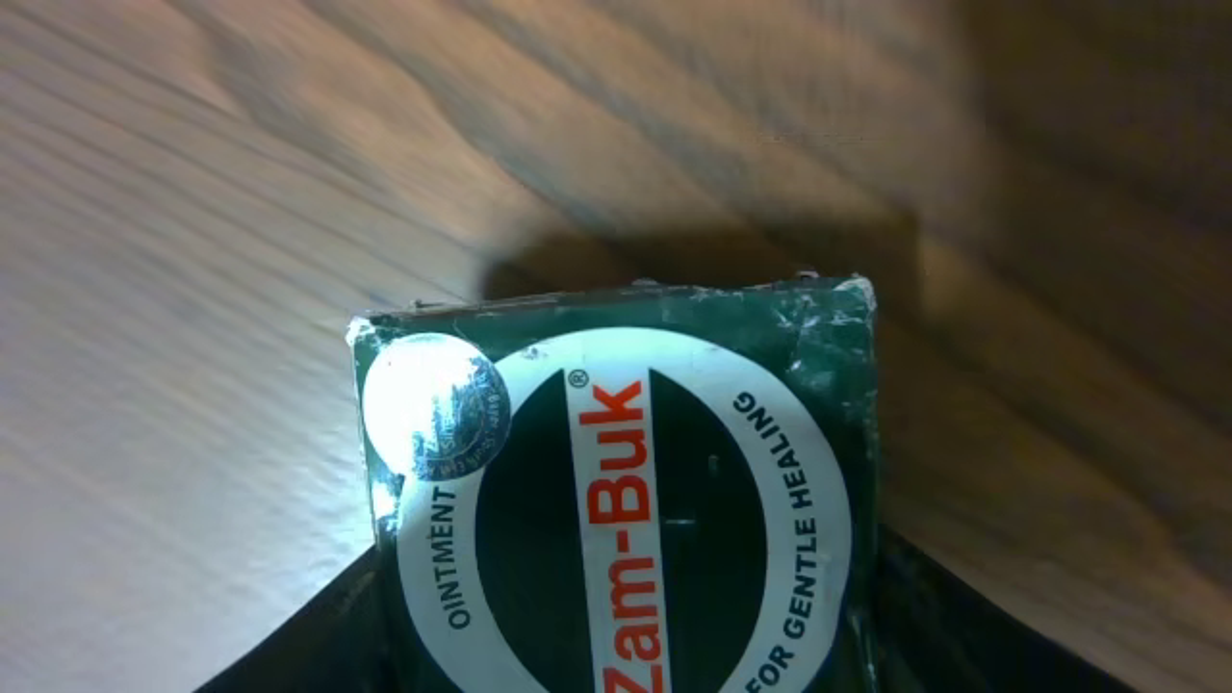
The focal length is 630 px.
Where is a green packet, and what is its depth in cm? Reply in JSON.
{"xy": [622, 434], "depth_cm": 6.9}
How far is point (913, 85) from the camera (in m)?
0.089
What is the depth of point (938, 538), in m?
0.097
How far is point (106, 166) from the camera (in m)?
0.108
